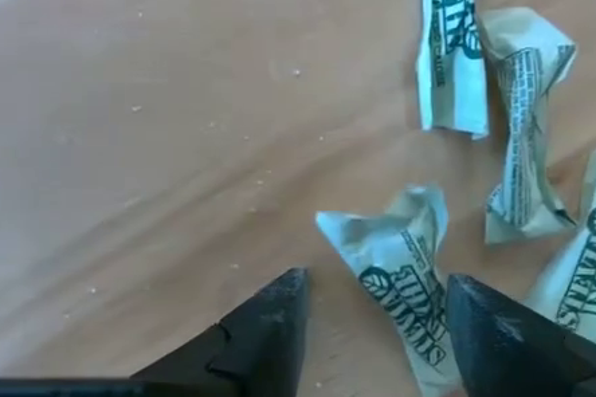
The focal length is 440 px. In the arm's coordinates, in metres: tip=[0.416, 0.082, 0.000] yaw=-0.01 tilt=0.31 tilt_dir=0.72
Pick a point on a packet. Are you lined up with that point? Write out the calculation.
Packet: at (385, 244)
Where the gripper would land: (382, 295)
Error right in the image ≈ -0.003 m
Error up in the image ≈ 0.015 m
Image right, in the arm's axes = (cos(yaw), sin(yaw)) = (cos(-0.01), sin(-0.01)) = (1.000, -0.010)
Image up, in the arm's axes = (-sin(yaw), cos(yaw)) = (0.010, 1.000)
Move = error right × image right + error up × image up = -0.003 × (1.000, -0.010) + 0.015 × (0.010, 1.000) = (-0.003, 0.015) m
Target = tip + move = (0.416, 0.082) + (-0.003, 0.015) = (0.413, 0.097) m
Distance to move = √((-0.003)² + 0.015²) = 0.015 m
Lined up (within 0.02 m)? 0.015 < 0.02, so yes
